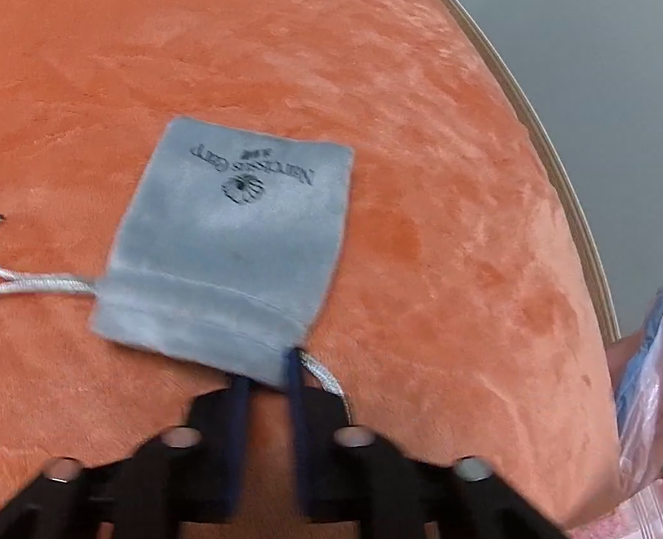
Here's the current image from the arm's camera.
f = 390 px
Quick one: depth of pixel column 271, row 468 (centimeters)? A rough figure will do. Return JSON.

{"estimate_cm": 11}

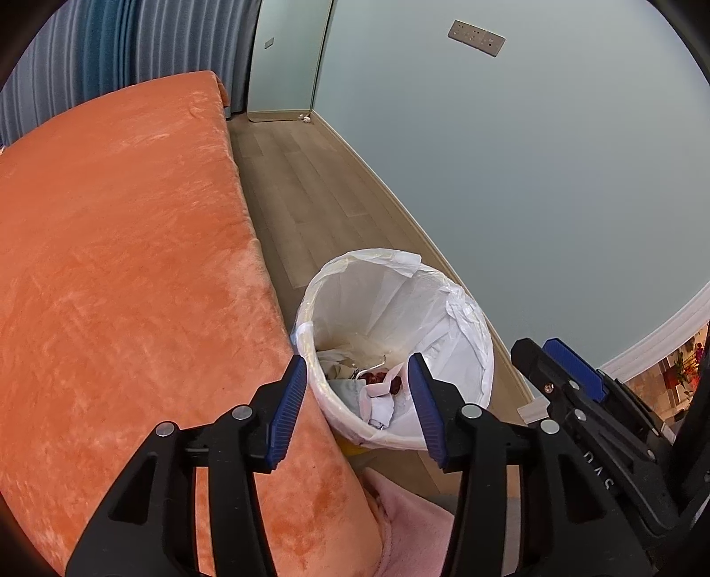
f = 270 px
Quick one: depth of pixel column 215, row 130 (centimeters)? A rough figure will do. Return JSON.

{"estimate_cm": 52}

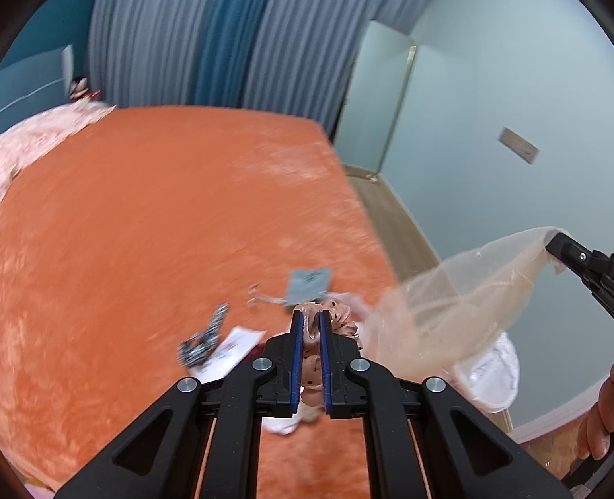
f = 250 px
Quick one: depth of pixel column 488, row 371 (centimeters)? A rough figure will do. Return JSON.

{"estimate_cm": 41}

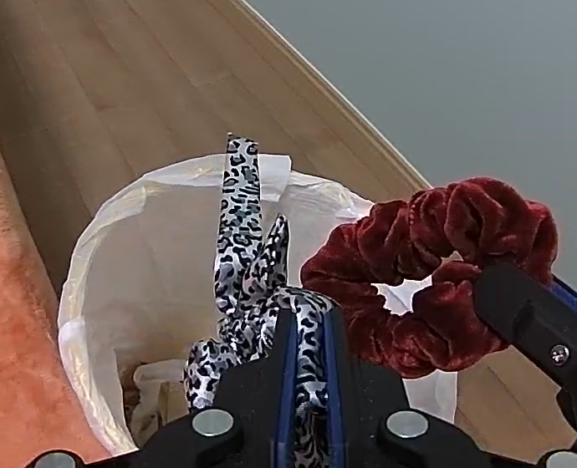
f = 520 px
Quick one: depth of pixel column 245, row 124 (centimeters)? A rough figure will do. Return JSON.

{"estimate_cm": 112}

